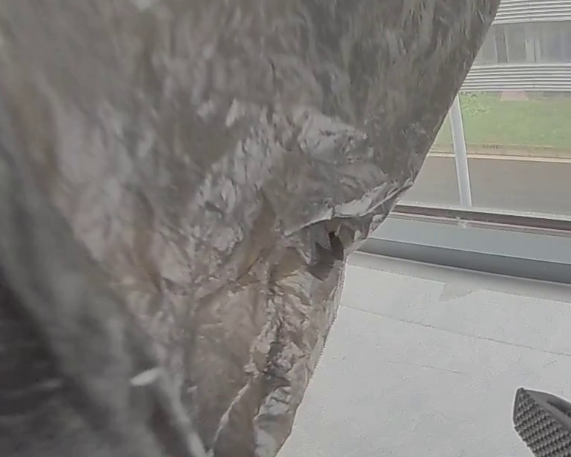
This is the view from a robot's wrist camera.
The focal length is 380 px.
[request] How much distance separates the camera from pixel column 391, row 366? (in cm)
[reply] ~54.3 cm
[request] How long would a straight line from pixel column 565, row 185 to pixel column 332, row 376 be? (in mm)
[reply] ~464 mm
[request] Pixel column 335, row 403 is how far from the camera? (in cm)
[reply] ~53.5 cm
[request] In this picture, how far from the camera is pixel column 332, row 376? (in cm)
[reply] ~57.1 cm
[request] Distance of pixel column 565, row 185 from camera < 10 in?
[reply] no
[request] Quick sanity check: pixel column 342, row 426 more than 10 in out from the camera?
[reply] yes
